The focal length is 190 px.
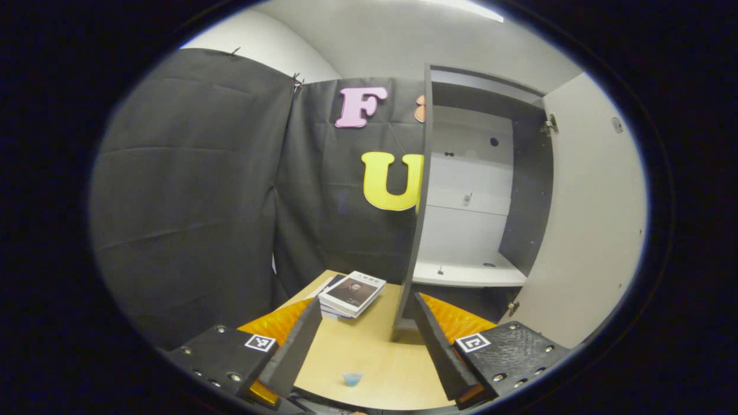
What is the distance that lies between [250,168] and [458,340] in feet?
3.53

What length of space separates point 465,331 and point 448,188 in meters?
0.67

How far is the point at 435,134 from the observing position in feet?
2.18

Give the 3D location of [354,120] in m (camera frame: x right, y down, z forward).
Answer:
(-0.078, -0.565, 0.958)

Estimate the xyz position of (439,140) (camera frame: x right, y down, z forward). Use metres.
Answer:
(0.279, -0.302, 0.663)

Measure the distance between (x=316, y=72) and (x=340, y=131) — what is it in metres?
1.60

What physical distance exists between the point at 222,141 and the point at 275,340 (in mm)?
998

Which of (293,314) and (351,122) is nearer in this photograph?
(293,314)

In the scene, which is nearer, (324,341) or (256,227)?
(324,341)

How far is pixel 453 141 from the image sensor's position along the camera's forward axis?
0.65 meters

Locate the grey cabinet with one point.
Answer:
(429,173)

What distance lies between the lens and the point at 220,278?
0.67 metres

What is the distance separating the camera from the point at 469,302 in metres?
0.56

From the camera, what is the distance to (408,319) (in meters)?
0.49

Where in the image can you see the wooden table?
[373, 360]

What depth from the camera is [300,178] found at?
99.8 cm

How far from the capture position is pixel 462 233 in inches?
26.68

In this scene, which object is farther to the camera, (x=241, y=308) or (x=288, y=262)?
(x=288, y=262)

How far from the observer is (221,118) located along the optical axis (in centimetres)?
61.1
